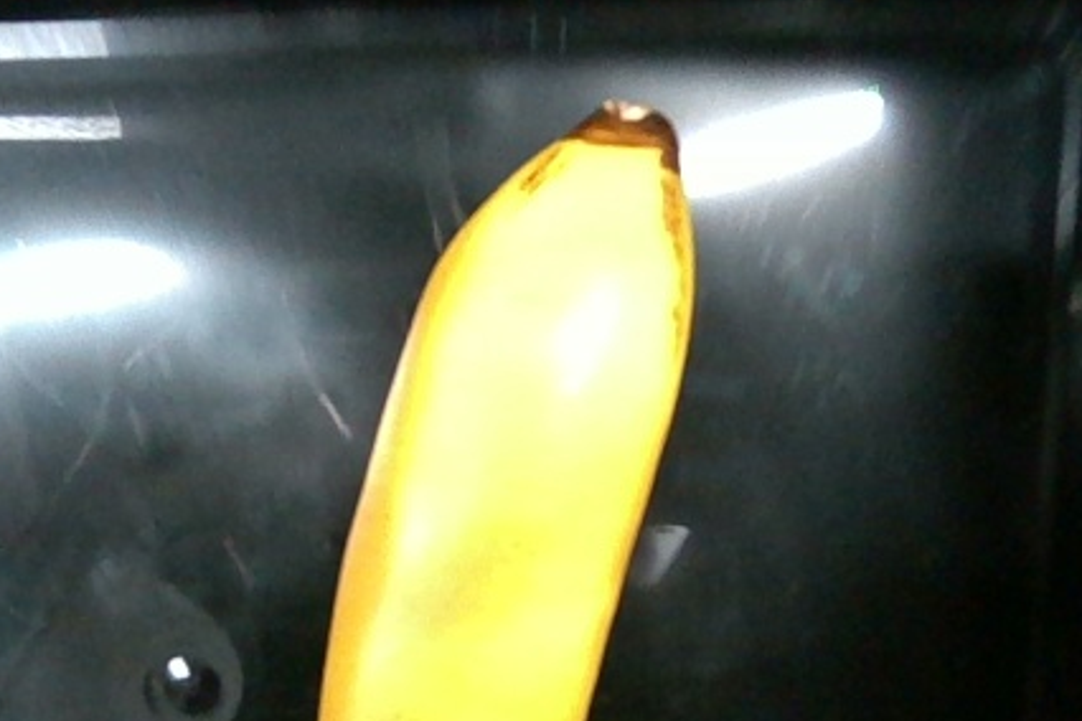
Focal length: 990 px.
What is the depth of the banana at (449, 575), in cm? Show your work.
Real span ≈ 3.5 cm
Endpoints: (347, 553), (613, 611)
Span in the image = sqrt((613 - 347)^2 + (611 - 553)^2) = 272 px
Distance from the camera = focal length * real span / span in the image = 990 * 3.5 / 272 = 12.7 cm
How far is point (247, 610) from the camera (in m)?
0.170
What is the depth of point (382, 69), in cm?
15.5
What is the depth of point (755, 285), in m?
0.161
